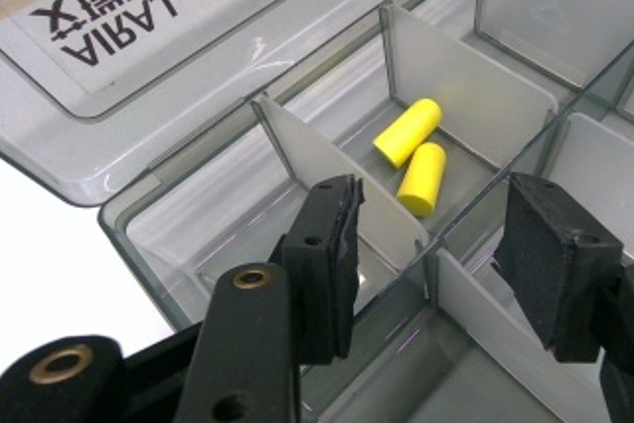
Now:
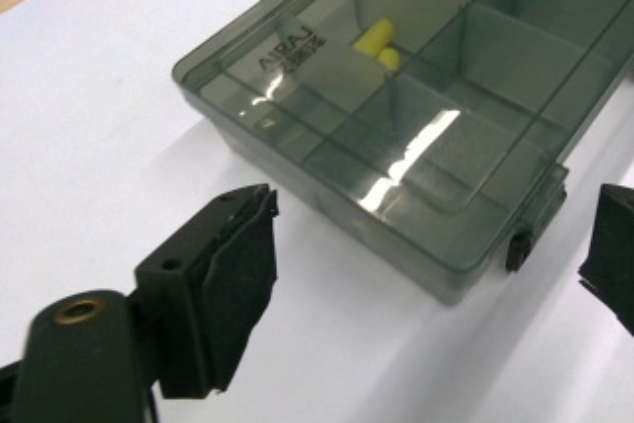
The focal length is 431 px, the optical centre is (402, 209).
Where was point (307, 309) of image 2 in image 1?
out of view
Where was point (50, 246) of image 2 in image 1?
out of view
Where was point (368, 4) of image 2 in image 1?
[406, 73]
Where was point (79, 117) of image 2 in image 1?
[11, 199]
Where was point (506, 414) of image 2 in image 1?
out of view
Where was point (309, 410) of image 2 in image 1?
out of view
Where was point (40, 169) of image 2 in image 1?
out of view
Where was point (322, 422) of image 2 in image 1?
out of view
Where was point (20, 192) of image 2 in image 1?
out of view
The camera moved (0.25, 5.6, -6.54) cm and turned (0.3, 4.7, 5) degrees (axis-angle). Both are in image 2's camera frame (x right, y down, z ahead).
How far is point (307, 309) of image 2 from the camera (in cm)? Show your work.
Same point in image 1: out of view, so can't triangulate
Depth ~ 15.9 cm
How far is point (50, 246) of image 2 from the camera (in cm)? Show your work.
Same point in image 1: out of view, so can't triangulate
Depth ~ 17.7 cm
